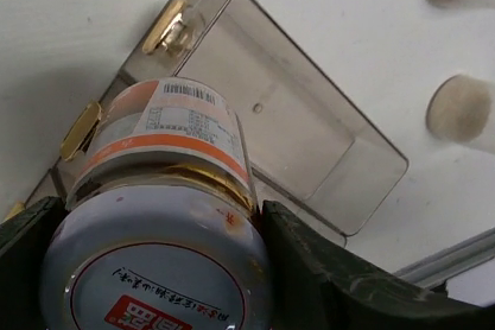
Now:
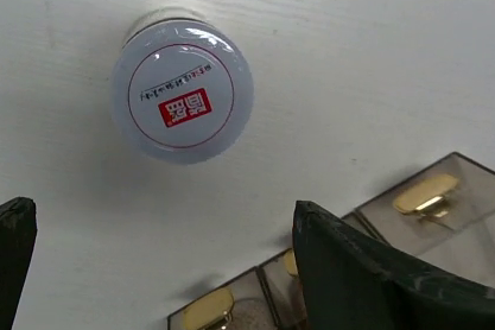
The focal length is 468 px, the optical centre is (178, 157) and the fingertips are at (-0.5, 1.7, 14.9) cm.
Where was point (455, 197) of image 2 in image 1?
[190, 18]
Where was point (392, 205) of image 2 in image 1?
[142, 51]
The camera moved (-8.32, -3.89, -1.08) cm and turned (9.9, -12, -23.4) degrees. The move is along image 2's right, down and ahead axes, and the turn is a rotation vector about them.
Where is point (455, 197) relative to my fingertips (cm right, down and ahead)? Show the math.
Same point in image 1: (190, 18)
Lens distortion: small
With the camera's turn undone = (190, 18) rotated by (-9.9, 12, 23.4) degrees = (324, 133)
Shift in x = 324 - 455 = -131 px
Pixels from centre = 324 - 178 = 146 px
Depth = (focal length * move right - pixels from centre * move ahead) / shift = (468 * (-8.32) - 146 * (-1.08)) / (-131) = (-3893.76 - (-157.68)) / (-131) = -3736.08 / (-131) = 28.5 cm
Right of the camera: about 17.1 cm
Down from the camera: about 2.5 cm
From the fingertips = (right, down, depth) - fingertips = (17.1, 2.5, 28.5) - (-0.5, 1.7, 14.9) = (17.6, 0.8, 13.6) cm
Is that point where the fingertips would close? no
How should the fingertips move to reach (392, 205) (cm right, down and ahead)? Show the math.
Same point in image 1: (142, 51)
Lens distortion: small
With the camera's turn undone = (142, 51) rotated by (-9.9, 12, 23.4) degrees = (266, 145)
Shift in x = 266 - 392 = -126 px
Pixels from centre = 266 - 178 = 88 px
Depth = (focal length * move right - pixels from centre * move ahead) / shift = (468 * (-8.32) - 88 * (-1.08)) / (-126) = (-3893.76 - (-95.04)) / (-126) = -3798.72 / (-126) = 30.1 cm
Right of the camera = (x - centre x) * depth / focal length = (392 - 178) * 30.1 / 468 = 13.8 cm
Down from the camera = (y - centre y) * depth / focal length = (205 - 157) * 30.1 / 468 = 3.1 cm
From the fingertips = (right, down, depth) - fingertips = (13.8, 3.1, 30.1) - (-0.5, 1.7, 14.9) = (14.3, 1.4, 15.2) cm
Is that point where the fingertips would close? no
